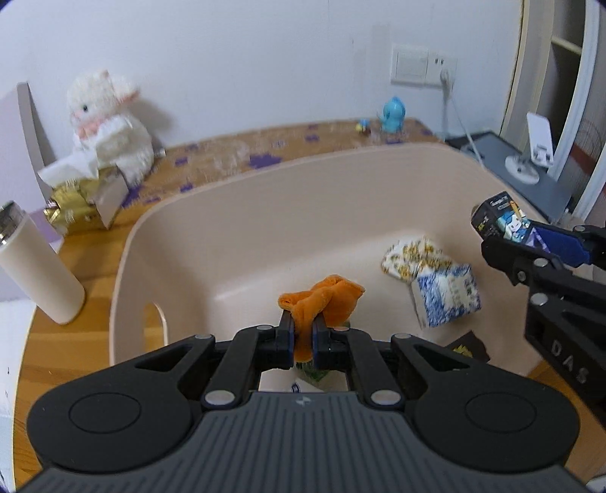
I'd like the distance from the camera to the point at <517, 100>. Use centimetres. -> Somewhere near 53.5 cm.
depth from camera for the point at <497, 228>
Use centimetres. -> Its depth is about 12.9 cm.
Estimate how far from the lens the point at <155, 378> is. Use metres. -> I'd estimate 0.061 m.
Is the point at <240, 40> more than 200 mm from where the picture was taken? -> Yes.
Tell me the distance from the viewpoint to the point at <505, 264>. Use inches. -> Estimated at 4.8 in.
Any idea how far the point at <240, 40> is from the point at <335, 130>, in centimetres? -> Straight line: 26.1 cm.
